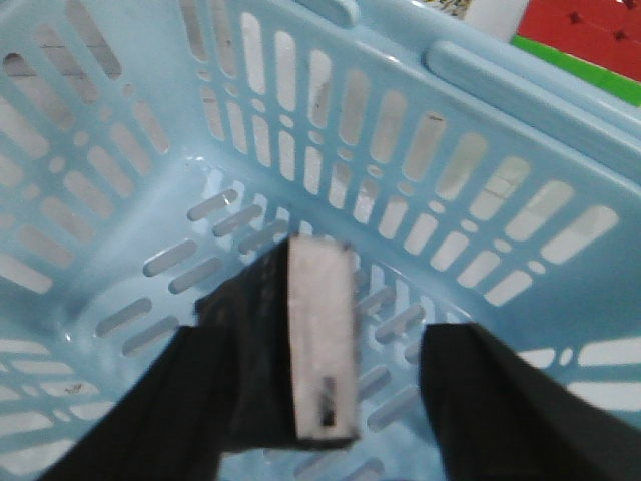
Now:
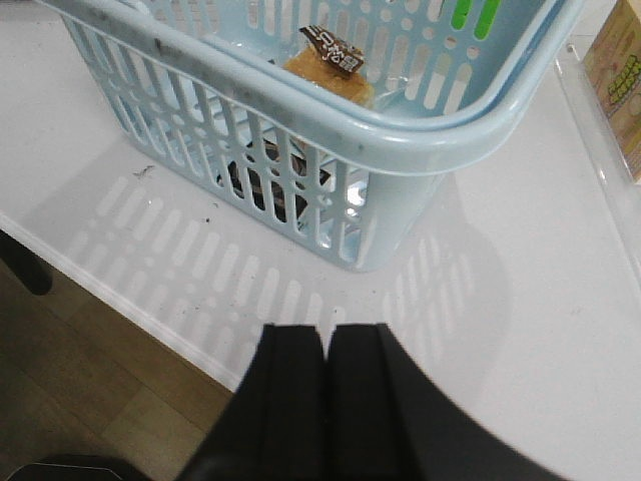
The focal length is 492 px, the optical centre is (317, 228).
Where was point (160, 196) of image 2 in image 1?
hidden
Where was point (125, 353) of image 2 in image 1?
hidden
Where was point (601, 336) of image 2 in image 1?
out of view
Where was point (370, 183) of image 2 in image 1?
out of view
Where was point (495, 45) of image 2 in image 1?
[574, 279]
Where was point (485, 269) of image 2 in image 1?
out of view
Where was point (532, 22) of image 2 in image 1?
out of view
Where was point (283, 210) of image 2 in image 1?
out of view
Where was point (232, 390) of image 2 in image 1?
out of view
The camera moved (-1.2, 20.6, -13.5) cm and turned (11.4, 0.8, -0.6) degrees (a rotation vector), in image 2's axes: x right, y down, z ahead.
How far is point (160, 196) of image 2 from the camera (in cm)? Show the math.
In image 1: hidden, so can't triangulate
Depth ~ 40.6 cm
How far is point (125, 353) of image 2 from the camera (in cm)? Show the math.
In image 1: hidden, so can't triangulate
Depth ~ 116.0 cm
